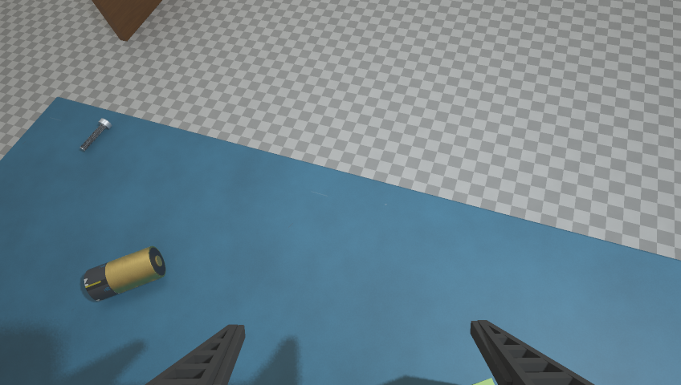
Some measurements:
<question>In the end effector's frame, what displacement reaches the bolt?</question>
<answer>The move is 24.6 cm to the left, 3.9 cm up and 27.3 cm forward.</answer>
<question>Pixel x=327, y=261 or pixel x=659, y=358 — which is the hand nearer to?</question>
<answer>Should be pixel x=327, y=261.</answer>
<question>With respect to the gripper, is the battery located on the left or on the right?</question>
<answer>Left for the battery.</answer>
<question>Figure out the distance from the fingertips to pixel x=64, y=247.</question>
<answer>It's 31.6 cm.</answer>
